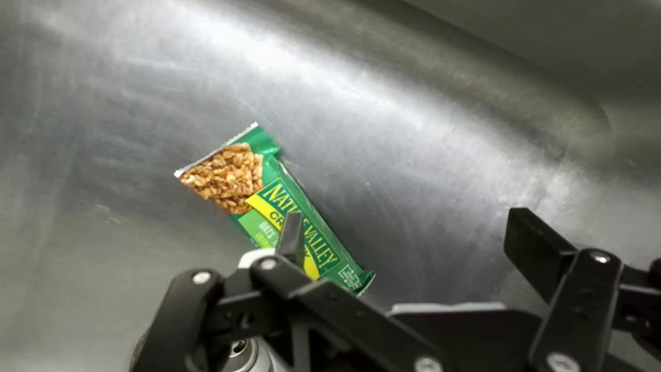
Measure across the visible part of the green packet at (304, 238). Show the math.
Real size ≈ 12.5 cm
Edge pixels: (216, 150), (358, 292)
Size in the image = √((358 - 216)² + (292 - 150)²) = 201 px
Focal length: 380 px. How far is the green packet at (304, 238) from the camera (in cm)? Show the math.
Depth = focal length × real size / size in the image = 380 × 12.5 / 201 = 23.6 cm
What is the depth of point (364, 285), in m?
0.243
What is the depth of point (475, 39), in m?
0.220
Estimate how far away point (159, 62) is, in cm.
22.1
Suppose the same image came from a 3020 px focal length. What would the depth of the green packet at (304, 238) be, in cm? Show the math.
Depth = focal length × real size / size in the image = 3020 × 12.5 / 201 = 187.8 cm
